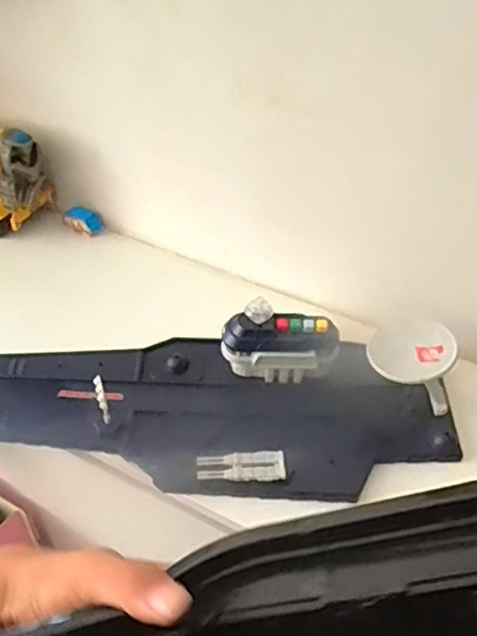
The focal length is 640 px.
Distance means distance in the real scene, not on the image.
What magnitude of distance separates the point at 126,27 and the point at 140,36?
0.060ft

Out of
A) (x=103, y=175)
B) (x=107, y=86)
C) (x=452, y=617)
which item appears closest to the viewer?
(x=452, y=617)

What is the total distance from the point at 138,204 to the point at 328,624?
815 mm

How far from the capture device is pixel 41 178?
0.855m

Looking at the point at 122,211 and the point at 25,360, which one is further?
the point at 122,211

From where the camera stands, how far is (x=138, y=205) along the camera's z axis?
3.236 ft

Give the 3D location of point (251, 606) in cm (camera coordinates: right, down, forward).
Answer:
(0.6, 12.0, 25.3)

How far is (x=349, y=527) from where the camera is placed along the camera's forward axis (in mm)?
246

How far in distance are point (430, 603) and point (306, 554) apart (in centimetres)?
5.0

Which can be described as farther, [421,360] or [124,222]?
[124,222]

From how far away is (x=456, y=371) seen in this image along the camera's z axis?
0.717 m

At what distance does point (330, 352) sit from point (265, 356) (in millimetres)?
72

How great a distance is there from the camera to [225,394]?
2.396ft

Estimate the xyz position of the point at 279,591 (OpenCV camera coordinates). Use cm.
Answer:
(1.7, 11.2, 25.1)

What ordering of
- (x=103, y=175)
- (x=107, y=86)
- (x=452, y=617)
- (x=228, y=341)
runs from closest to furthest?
(x=452, y=617)
(x=228, y=341)
(x=107, y=86)
(x=103, y=175)

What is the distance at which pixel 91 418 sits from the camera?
675 millimetres

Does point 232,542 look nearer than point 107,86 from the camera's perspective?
Yes

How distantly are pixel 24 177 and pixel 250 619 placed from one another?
0.717 metres

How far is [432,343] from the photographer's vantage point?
0.654 meters

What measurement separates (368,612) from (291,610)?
30 mm

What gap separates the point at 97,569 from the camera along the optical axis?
263mm

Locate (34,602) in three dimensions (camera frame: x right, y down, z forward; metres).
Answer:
(-0.097, 0.135, 0.281)

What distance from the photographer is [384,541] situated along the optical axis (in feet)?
0.792
